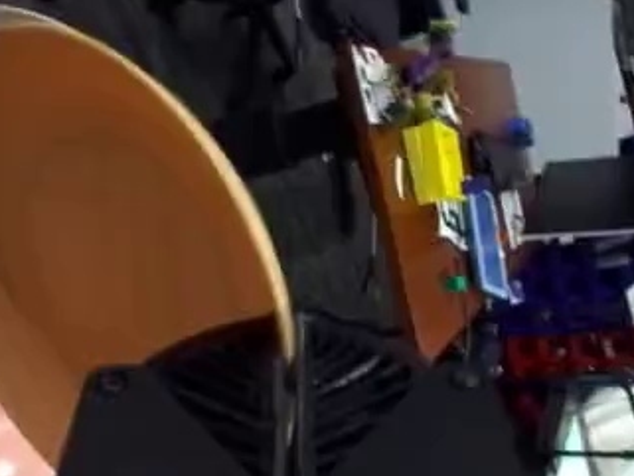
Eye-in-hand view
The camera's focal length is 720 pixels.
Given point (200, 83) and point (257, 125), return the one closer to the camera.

Point (257, 125) sits closer.

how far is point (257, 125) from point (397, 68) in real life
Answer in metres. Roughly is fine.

My estimate is 0.4 m.

